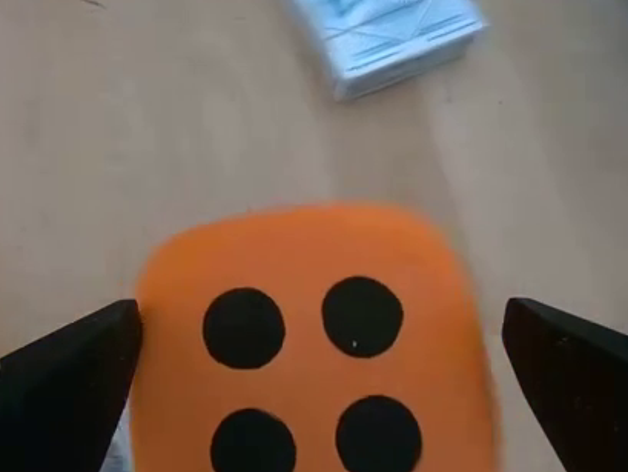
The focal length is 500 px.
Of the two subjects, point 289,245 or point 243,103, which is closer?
point 289,245

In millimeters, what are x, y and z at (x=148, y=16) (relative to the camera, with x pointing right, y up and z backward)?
(-72, 95, -207)

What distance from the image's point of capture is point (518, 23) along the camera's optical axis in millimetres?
234

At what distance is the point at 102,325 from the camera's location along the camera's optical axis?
8.7 cm

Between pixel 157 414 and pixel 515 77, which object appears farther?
pixel 515 77

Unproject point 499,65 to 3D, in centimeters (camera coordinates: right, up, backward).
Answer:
(8.2, 7.6, -22.7)

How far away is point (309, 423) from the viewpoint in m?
0.103

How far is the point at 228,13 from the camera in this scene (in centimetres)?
21.3

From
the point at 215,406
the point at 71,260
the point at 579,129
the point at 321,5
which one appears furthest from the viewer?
the point at 579,129

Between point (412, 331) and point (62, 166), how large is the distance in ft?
0.492

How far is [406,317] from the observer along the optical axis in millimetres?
110

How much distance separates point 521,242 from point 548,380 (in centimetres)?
12.3

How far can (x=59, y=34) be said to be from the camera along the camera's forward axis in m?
0.199

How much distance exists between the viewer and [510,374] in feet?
0.633

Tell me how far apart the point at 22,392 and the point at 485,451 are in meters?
0.090

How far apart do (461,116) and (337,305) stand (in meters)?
0.140

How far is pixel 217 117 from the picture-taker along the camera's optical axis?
20.1 centimetres

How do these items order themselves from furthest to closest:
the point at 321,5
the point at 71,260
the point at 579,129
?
the point at 579,129 → the point at 321,5 → the point at 71,260

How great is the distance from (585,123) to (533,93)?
0.026 m

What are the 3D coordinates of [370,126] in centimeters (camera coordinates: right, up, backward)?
(2.3, 4.6, -21.0)

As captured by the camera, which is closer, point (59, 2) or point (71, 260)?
point (71, 260)

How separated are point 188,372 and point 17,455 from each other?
4.4 cm

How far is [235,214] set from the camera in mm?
191
